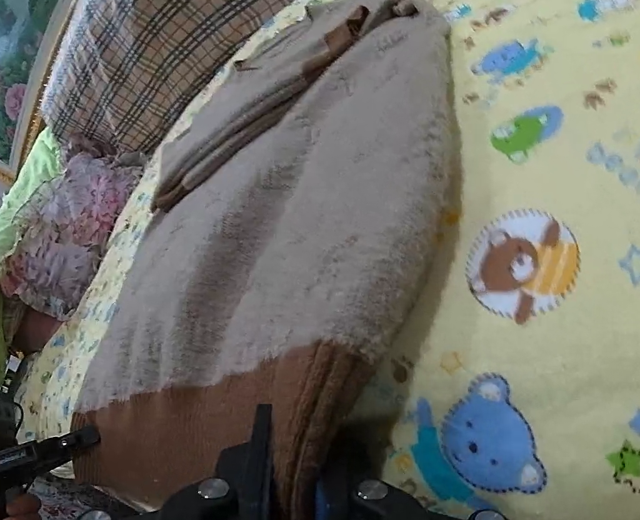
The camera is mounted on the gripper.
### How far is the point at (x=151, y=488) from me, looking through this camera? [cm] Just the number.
18

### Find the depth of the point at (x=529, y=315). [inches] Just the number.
3

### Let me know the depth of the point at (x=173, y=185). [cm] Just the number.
45

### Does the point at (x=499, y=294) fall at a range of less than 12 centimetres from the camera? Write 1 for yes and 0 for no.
1

